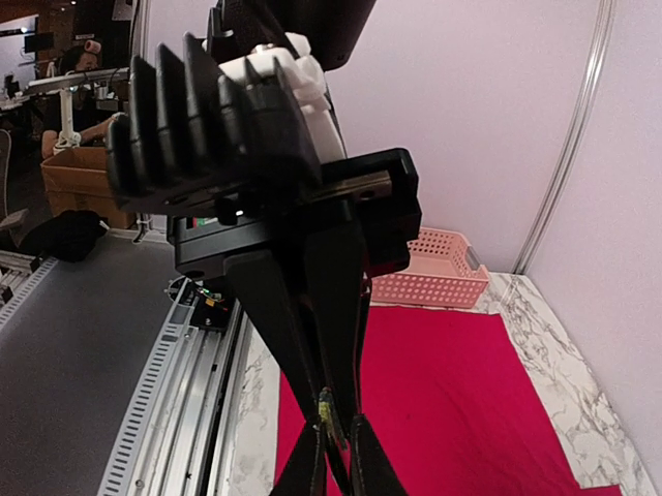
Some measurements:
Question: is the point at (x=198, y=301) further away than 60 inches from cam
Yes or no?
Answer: no

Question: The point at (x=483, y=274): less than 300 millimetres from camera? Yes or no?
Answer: no

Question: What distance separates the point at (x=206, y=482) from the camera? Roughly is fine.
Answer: 36 centimetres

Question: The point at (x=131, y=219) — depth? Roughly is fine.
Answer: 80 centimetres

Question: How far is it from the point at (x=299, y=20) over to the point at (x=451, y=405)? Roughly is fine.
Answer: 55 centimetres

